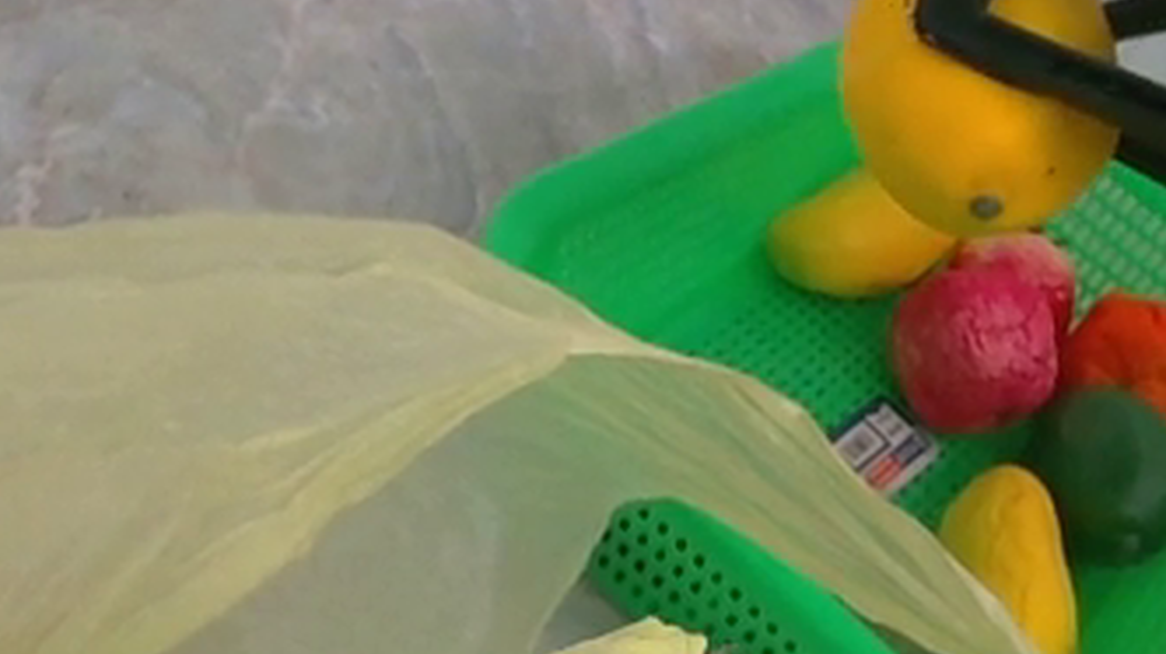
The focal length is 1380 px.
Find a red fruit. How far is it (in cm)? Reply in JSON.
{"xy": [971, 337], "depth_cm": 55.3}
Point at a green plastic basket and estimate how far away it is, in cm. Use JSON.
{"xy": [642, 225], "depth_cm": 49.8}
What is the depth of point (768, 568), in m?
0.372
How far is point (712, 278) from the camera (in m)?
0.571
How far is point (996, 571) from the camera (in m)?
0.473
